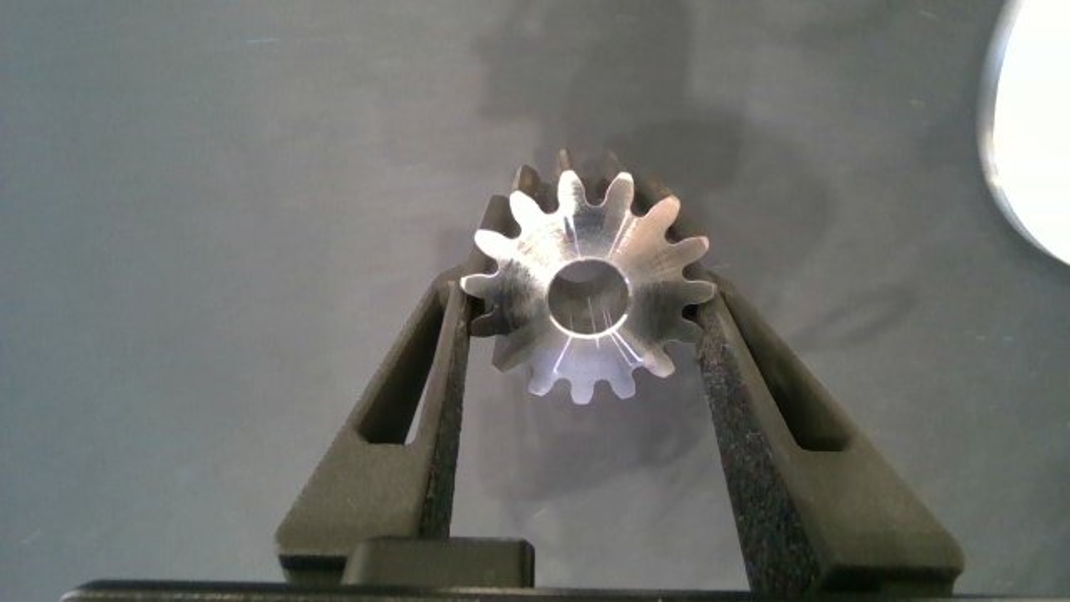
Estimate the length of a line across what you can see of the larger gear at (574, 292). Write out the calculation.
Physical span ≈ 4.1 cm
Opposite edges: (505, 323), (701, 237)
Span in the image = √((701 - 505)² + (323 - 237)²) = 214 px
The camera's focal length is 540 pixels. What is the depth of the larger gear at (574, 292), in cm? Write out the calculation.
Distance from the camera = focal length · physical span / span in the image = 540 · 4.1 / 214 = 10.3 cm
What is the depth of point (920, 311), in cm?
18.8
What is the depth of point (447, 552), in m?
0.060
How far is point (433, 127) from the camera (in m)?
0.172
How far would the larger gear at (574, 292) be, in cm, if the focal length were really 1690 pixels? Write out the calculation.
Distance from the camera = focal length · physical span / span in the image = 1690 · 4.1 / 214 = 32.4 cm
